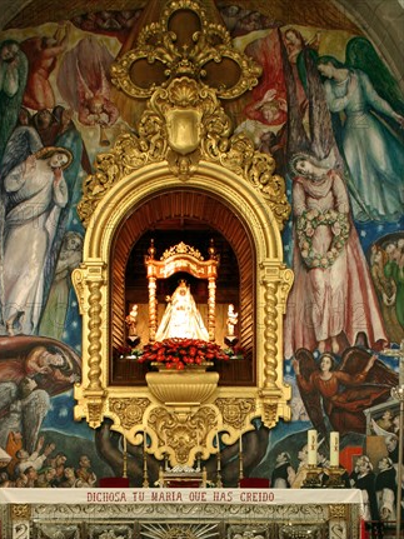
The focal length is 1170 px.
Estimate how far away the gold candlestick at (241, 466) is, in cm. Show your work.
Edge pixels: (241, 451), (241, 481)
Real size ~ 34.0 cm
Size in the image = 481 - 451 = 30 px
Distance = focal length * real size / size in the image = 1170 * 34.0 / 30 = 1326.0 cm
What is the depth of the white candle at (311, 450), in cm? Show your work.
Edge pixels: (312, 429), (312, 466)
Real size ~ 33.0 cm
Size in the image = 466 - 429 = 37 px
Distance = focal length * real size / size in the image = 1170 * 33.0 / 37 = 1043.5 cm
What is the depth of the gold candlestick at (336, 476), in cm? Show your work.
Edge pixels: (338, 465), (338, 488)
Real size ~ 20.1 cm
Size in the image = 488 - 465 = 23 px
Distance = focal length * real size / size in the image = 1170 * 20.1 / 23 = 1022.5 cm
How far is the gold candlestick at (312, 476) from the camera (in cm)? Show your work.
Edge pixels: (312, 465), (312, 488)
Real size ~ 19.7 cm
Size in the image = 488 - 465 = 23 px
Distance = focal length * real size / size in the image = 1170 * 19.7 / 23 = 1002.1 cm
